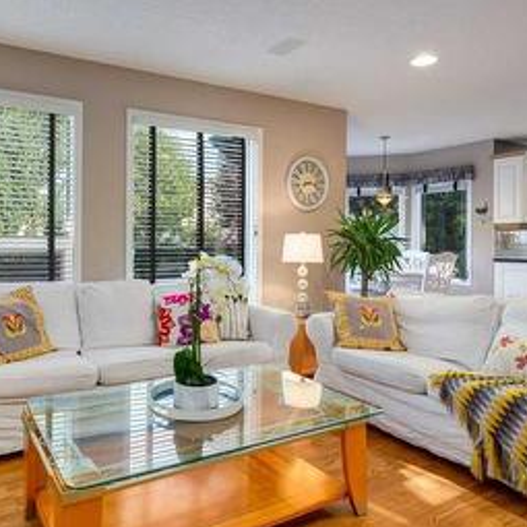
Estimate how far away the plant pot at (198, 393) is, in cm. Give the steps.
Endpoints: (173, 393), (218, 393)
True size ≈ 18.2 cm
Size in the image = 218 − 173 = 45 px
Focal length ≈ 480 px
Depth = focal length × true size ÷ size in the image = 480 × 18.2 ÷ 45 = 194.1 cm
